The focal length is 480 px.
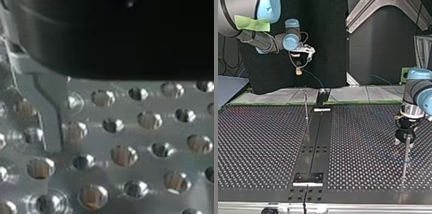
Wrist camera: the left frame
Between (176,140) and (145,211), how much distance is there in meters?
0.03

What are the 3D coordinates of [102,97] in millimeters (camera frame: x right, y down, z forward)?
(-2, -4, 184)

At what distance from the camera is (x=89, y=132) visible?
0.556 ft

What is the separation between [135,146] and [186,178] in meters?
0.02

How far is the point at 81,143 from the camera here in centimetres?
16.6

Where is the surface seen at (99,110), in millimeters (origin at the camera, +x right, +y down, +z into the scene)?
(-3, 1, 177)

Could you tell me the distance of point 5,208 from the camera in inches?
5.78

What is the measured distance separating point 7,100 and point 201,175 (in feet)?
0.24

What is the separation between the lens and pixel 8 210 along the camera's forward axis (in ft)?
0.48

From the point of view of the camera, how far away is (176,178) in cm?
16.0

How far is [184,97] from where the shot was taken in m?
0.19

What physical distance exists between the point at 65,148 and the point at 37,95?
30mm

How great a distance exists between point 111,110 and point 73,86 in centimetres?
1.9

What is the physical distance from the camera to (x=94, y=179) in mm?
155

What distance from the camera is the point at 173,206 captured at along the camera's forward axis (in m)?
0.15

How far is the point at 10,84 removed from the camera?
183 millimetres

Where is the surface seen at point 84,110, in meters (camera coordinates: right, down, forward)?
(-0.008, 0.001, 0.177)
